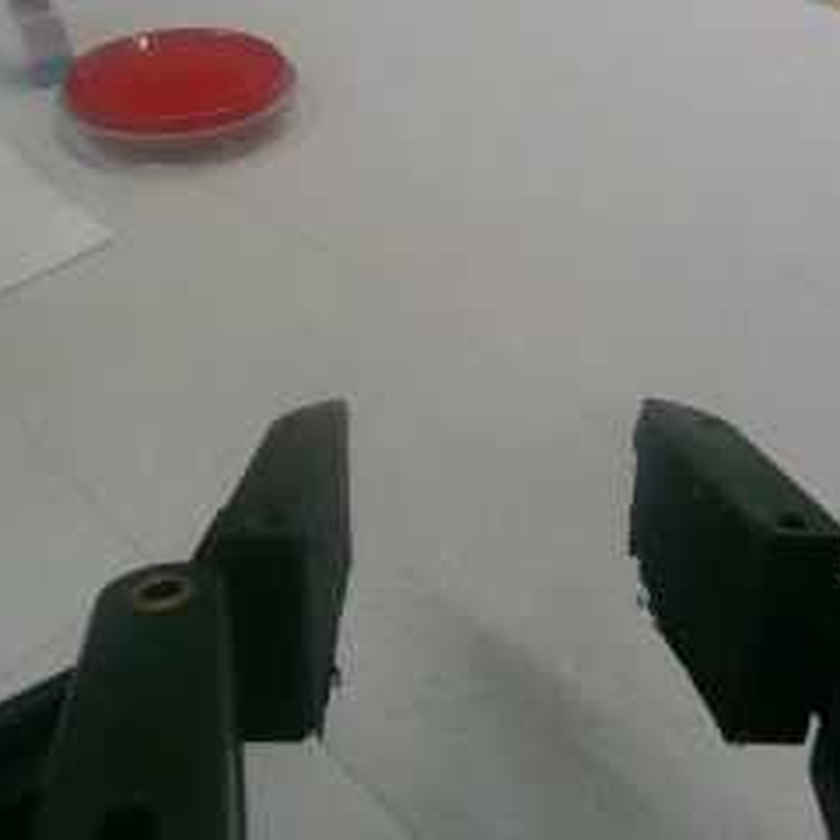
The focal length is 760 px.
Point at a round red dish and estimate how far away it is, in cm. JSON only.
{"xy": [176, 96], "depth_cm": 25.2}
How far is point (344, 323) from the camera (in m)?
0.195
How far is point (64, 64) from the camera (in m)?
0.297
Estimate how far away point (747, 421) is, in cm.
17.4
